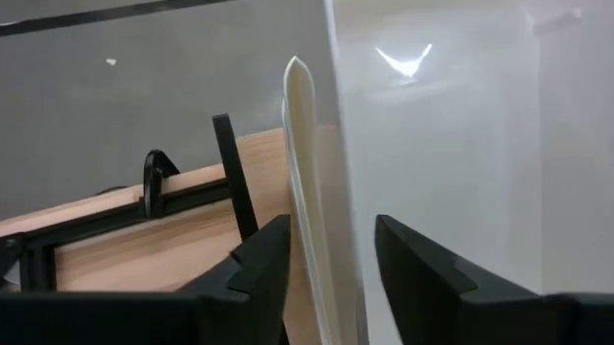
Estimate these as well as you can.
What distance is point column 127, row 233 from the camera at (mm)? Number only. 345
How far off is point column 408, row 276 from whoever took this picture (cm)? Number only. 7.6
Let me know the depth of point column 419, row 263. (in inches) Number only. 2.8
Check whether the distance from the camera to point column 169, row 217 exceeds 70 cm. no
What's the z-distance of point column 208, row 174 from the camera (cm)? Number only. 36.8
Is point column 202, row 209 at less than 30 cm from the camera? no
